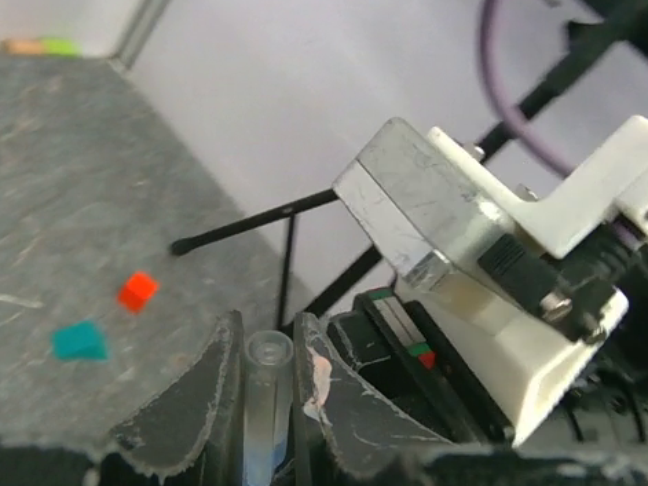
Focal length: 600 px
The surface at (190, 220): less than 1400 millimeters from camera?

Yes.

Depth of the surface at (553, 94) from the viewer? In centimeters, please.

46.0

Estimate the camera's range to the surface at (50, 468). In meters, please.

0.034

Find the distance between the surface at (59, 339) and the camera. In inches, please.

19.0

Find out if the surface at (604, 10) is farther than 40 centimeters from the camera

Yes.

